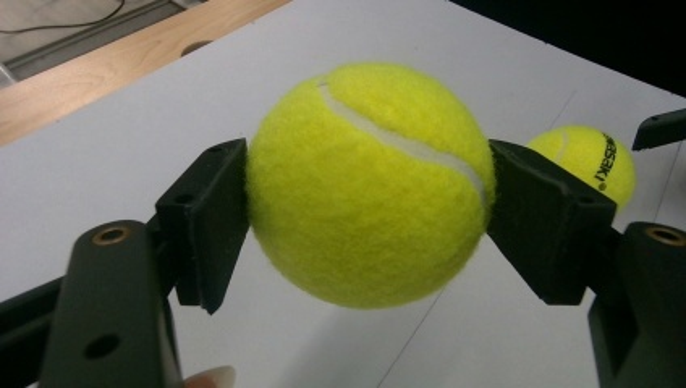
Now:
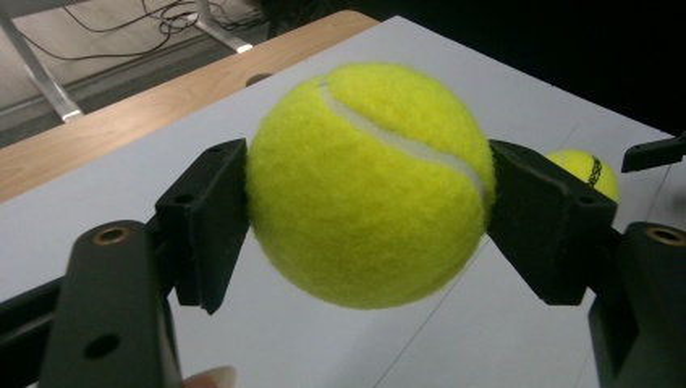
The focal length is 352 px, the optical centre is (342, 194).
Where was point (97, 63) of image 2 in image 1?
[42, 36]
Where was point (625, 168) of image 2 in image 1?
[637, 145]
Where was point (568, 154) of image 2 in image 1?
[573, 133]
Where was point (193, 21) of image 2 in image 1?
out of view
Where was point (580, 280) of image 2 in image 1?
on the gripper
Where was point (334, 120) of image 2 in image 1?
moved
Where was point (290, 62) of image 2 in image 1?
[236, 25]
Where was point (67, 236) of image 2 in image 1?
out of view
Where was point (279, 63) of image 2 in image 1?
[222, 28]
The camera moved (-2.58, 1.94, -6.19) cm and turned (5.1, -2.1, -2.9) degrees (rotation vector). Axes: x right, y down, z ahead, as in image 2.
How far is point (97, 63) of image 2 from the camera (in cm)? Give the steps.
Match in image 1: (42, 36)
Lens distortion: small
Corrected for the turn = (42, 36) rotated by (-5.1, 2.1, 2.9) degrees = (81, 63)
Parallax in x = 81 - 97 = -16 px
Pixels from centre = 81 - 342 = -261 px
Depth = (focal length · move right - pixels from centre · move ahead) / parallax = (352 · (-2.58) - (-261) · (-6.19)) / (-16) = (-908.16 - 1615.59) / (-16) = -2523.75 / (-16) = 157.7 cm
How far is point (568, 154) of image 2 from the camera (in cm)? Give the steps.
Match in image 1: (573, 133)
Lens distortion: small
Corrected for the turn = (573, 133) rotated by (-5.1, 2.1, 2.9) degrees = (592, 176)
Parallax in x = 592 - 568 = 24 px
Pixels from centre = 592 - 342 = 250 px
Depth = (focal length · move right - pixels from centre · move ahead) / parallax = (352 · (-2.58) - 250 · (-6.19)) / 24 = (-908.16 - (-1547.5)) / 24 = 639.34 / 24 = 26.6 cm
